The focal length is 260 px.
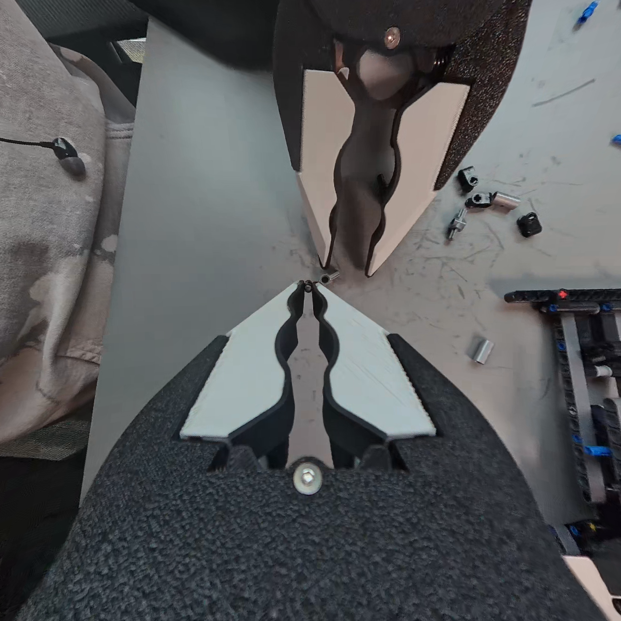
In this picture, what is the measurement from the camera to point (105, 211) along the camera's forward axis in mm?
201

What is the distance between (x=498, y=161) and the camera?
0.606 feet

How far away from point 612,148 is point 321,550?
11.40 inches

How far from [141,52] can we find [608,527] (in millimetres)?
575

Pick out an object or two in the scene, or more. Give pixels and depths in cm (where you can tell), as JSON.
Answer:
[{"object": "loose grey sleeve", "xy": [480, 351], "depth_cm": 17.5}, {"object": "small black pin", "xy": [307, 286]}]

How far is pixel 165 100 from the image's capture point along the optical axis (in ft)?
0.666

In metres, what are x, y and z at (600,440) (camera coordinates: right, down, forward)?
(0.173, 0.078, 0.155)

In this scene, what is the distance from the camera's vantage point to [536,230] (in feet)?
0.575

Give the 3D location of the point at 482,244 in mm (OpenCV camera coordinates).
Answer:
(121, -47, 184)

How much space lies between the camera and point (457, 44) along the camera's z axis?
99mm

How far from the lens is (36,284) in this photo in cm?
16.7

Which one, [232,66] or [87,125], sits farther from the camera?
[232,66]

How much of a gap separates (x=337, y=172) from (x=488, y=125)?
0.437ft

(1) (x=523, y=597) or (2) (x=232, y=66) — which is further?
(2) (x=232, y=66)

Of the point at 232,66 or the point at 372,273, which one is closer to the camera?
the point at 372,273

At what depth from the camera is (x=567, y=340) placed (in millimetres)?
167

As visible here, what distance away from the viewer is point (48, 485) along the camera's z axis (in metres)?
0.267

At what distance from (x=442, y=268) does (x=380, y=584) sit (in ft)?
0.597
